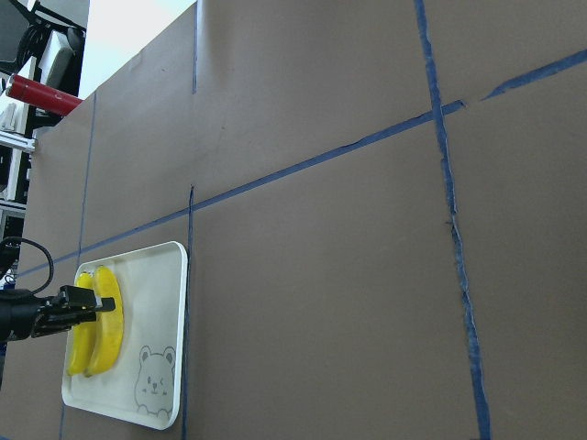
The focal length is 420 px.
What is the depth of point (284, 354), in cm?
47.9
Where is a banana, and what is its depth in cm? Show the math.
Location: (111, 321)
Edges: (96, 321), (123, 324)
Apparent span = √((123 - 96)² + (324 - 321)²) = 27 px
Physical span ≈ 4.3 cm
Depth = focal length · physical span / apparent span = 420 · 4.3 / 27 = 66.9 cm
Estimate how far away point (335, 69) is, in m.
0.511
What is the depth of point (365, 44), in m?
0.487
